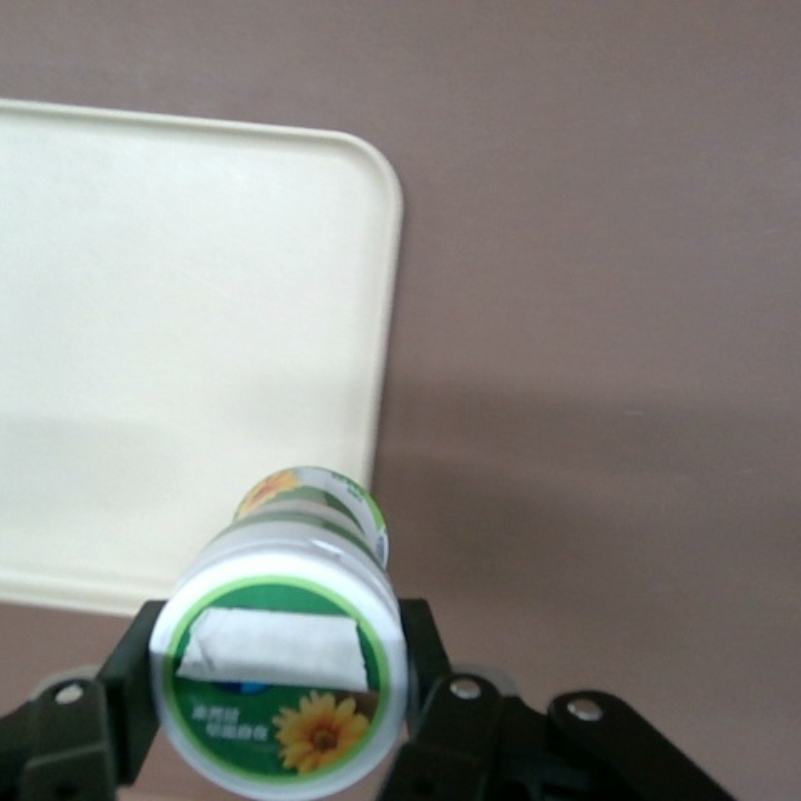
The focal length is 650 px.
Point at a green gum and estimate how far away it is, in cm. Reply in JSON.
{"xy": [287, 664], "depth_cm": 12.8}
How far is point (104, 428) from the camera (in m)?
0.352
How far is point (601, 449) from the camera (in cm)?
34.6
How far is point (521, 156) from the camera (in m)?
0.314
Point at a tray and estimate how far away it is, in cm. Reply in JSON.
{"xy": [87, 334], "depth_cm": 34.1}
